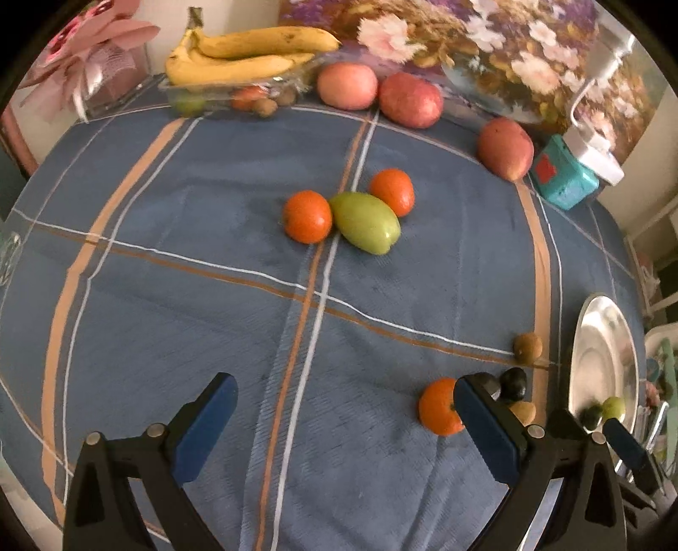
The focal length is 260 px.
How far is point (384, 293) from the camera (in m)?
0.18
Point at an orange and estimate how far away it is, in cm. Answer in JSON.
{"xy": [307, 215], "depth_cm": 16.2}
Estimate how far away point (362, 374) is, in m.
0.16
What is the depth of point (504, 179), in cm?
25.3
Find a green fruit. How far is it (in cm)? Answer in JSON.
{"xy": [363, 218], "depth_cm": 16.5}
